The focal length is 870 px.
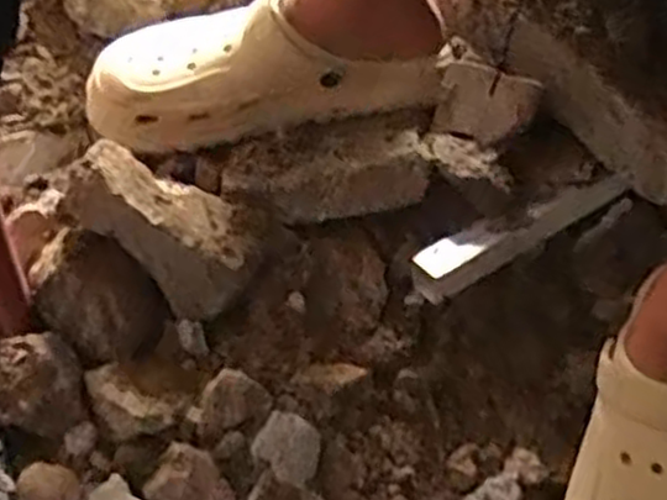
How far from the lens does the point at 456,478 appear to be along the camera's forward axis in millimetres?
558

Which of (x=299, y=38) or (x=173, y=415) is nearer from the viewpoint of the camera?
(x=173, y=415)

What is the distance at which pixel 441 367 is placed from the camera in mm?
611

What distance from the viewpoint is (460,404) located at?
598mm

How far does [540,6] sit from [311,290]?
268 mm

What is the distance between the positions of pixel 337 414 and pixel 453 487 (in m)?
0.089

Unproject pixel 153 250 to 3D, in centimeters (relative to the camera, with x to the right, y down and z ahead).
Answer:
(-11.6, 0.0, 57.1)

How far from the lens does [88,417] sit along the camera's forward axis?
22.05 inches

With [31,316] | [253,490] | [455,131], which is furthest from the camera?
[455,131]

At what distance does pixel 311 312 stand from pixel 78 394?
0.158 m

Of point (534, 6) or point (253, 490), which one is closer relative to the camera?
point (253, 490)

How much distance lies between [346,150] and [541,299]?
196 millimetres

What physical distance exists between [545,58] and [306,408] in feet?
0.997

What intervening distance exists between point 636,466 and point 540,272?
8.65 inches

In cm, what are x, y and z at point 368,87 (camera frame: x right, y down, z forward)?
(2.7, -12.4, 65.9)

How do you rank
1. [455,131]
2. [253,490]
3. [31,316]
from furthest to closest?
[455,131], [31,316], [253,490]

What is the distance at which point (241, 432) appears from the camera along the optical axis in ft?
1.759

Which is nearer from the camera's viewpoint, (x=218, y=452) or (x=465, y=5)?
(x=218, y=452)

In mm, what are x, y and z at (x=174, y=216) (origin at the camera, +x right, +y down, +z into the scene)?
(-103, -22, 572)

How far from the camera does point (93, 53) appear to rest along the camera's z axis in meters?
0.699

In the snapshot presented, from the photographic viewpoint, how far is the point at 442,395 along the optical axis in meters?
0.599

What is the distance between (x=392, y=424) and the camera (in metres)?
0.571

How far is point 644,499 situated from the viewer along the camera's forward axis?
19.34 inches
